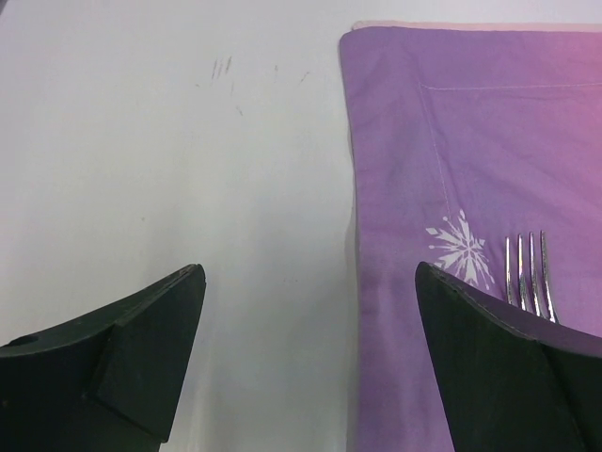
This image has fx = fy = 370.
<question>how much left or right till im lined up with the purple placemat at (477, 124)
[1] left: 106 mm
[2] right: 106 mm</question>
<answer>[2]</answer>
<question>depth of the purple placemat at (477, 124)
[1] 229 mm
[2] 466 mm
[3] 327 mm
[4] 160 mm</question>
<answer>[1]</answer>
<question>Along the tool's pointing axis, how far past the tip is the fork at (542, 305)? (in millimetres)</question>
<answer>6 mm.</answer>
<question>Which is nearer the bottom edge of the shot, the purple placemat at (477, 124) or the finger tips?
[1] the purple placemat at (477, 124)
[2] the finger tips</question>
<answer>[2]</answer>
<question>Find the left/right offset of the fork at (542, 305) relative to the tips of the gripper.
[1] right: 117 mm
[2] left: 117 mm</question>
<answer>[1]</answer>
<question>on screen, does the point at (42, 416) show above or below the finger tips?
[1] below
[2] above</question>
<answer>[1]</answer>
